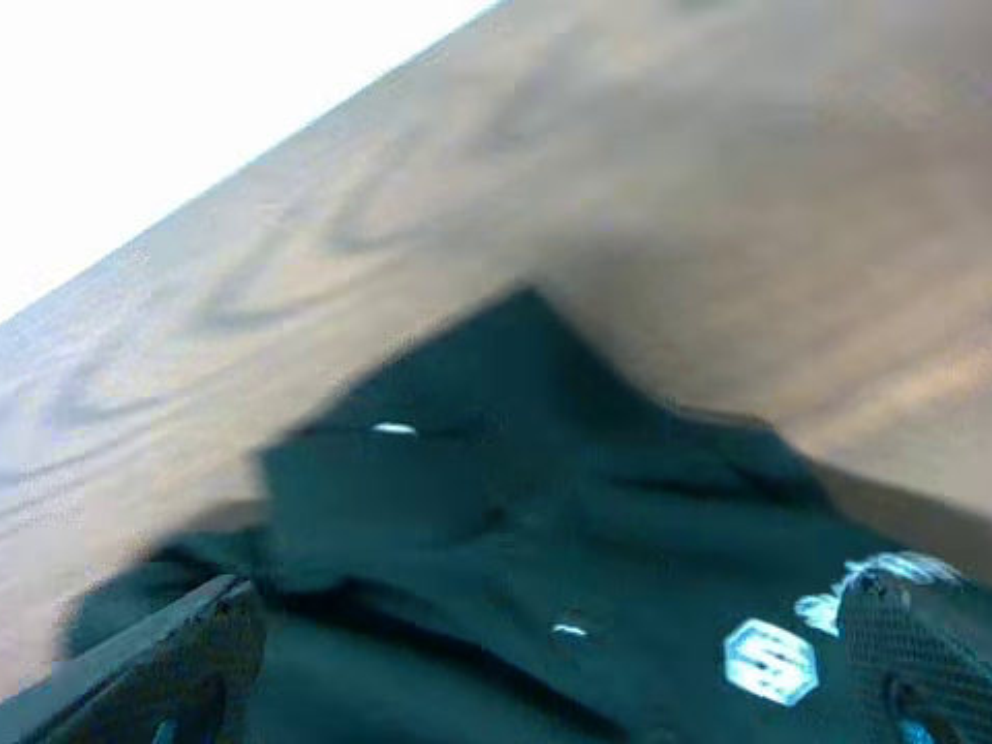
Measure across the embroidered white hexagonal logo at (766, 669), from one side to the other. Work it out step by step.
Physical span ≈ 2.3 cm
Opposite edges: (755, 693), (787, 630)
Span in pixels = √((787 − 755)² + (693 − 630)²) = 71 px
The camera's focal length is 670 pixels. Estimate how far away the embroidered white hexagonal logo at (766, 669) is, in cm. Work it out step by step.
Depth = focal length × physical span ÷ span in pixels = 670 × 2.3 ÷ 71 = 21.7 cm
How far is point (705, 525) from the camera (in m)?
0.244
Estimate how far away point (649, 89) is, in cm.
36.3
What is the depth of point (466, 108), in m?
0.395
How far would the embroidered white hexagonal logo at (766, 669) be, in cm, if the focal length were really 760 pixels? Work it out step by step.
Depth = focal length × physical span ÷ span in pixels = 760 × 2.3 ÷ 71 = 24.6 cm
